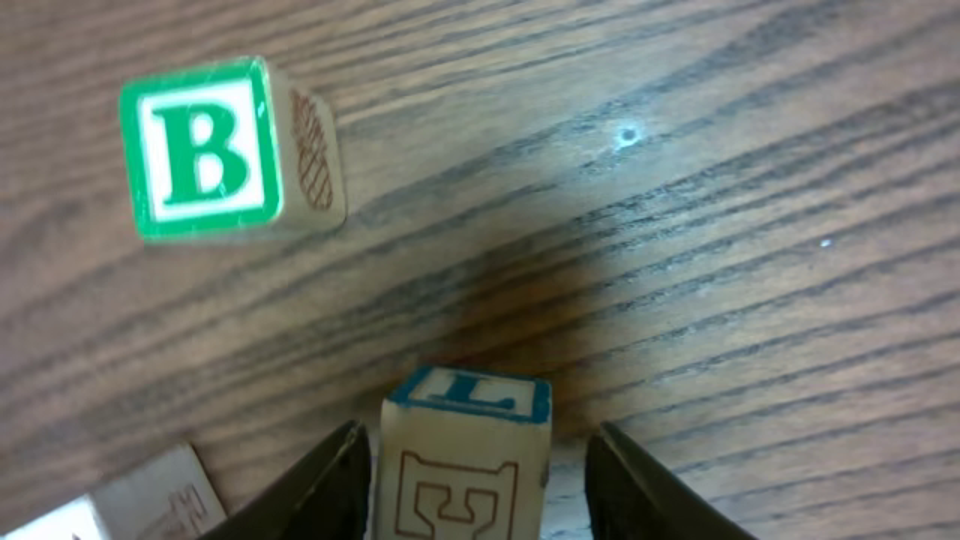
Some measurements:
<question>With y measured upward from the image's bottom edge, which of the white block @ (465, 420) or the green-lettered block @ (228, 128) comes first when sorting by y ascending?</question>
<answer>the white block</answer>
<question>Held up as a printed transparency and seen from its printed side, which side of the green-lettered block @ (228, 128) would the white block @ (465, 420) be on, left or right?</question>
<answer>right</answer>
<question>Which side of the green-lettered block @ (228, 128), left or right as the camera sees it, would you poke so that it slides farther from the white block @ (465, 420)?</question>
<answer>right</answer>
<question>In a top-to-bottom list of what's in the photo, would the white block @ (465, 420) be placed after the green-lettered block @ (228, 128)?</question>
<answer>yes</answer>
